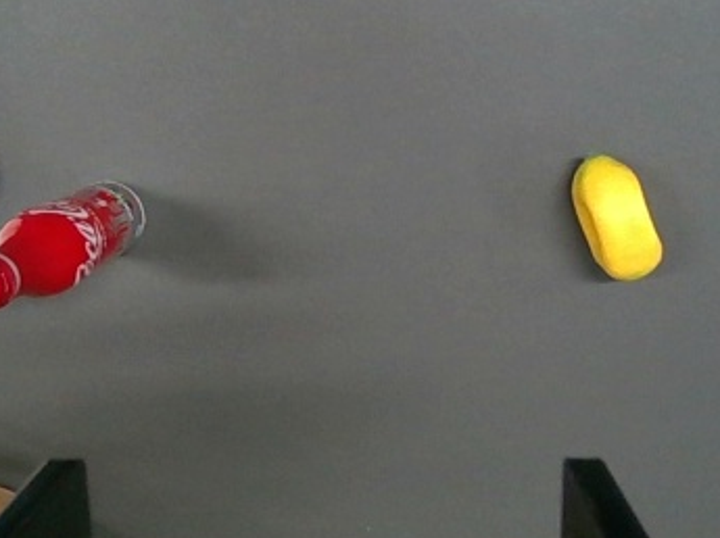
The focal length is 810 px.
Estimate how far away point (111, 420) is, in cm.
59.4
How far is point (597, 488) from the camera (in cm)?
12.1
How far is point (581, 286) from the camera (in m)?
0.57
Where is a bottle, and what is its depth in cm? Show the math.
Pixel: (55, 251)
Edge pixels: (25, 210), (64, 289)
Span in pixels = sqrt((64 - 25)^2 + (289 - 210)^2) = 88 px
Physical span ≈ 5.2 cm
Distance from the camera = focal length * physical span / span in pixels = 810 * 5.2 / 88 = 47.9 cm
